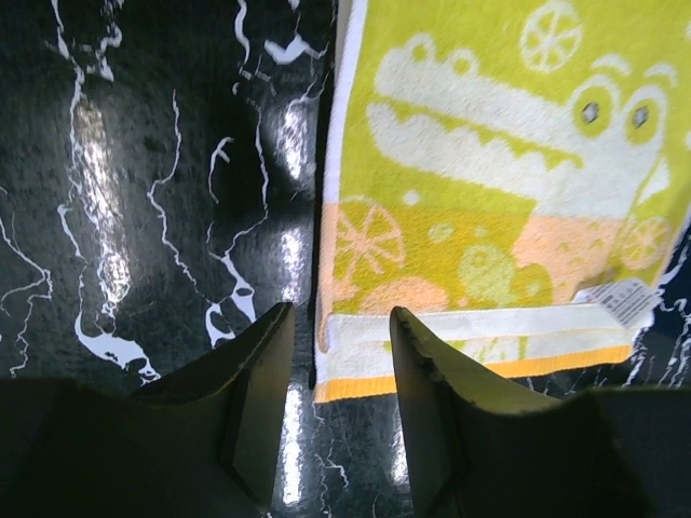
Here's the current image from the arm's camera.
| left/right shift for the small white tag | right: 190 mm |
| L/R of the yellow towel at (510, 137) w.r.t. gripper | right |
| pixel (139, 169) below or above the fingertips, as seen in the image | above |
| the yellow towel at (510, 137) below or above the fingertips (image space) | above |
